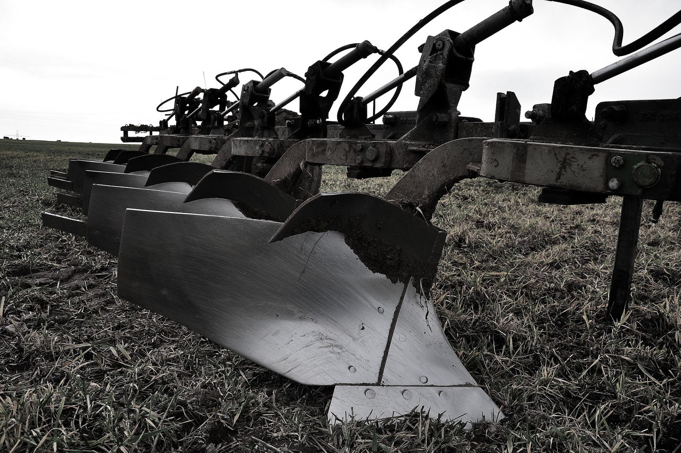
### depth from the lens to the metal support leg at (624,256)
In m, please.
1.71m

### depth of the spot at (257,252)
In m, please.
1.43m

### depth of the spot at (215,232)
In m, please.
1.42m

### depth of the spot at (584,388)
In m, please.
1.41m

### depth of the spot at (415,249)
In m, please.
1.48m

